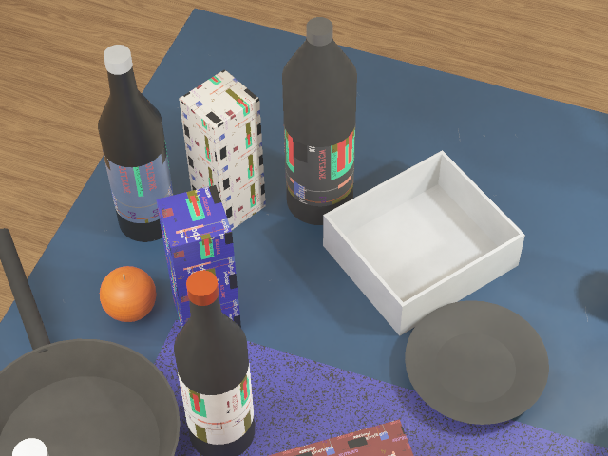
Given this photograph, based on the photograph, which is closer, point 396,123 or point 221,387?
point 221,387

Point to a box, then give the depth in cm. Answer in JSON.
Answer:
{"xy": [225, 144], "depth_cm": 146.8}

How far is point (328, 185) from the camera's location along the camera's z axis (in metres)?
1.540

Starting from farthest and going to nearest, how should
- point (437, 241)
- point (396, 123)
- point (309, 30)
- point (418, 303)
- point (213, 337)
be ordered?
point (396, 123) → point (437, 241) → point (418, 303) → point (309, 30) → point (213, 337)

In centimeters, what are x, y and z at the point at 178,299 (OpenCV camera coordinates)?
(-14.7, 8.3, 143.7)

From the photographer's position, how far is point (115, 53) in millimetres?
1373

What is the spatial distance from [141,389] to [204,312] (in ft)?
0.937

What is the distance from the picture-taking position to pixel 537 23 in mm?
2693

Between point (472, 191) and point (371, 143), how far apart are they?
0.606ft

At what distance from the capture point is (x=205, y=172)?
1525 mm

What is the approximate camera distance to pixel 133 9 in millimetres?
2733

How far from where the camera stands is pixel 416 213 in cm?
161.0

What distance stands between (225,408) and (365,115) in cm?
56.2

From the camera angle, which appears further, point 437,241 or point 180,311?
point 437,241

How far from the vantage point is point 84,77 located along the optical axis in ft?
8.563

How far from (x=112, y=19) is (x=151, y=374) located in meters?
1.451

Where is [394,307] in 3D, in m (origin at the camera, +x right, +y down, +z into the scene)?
(0.108, 0.095, 1.471)

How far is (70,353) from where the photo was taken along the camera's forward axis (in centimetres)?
145.3
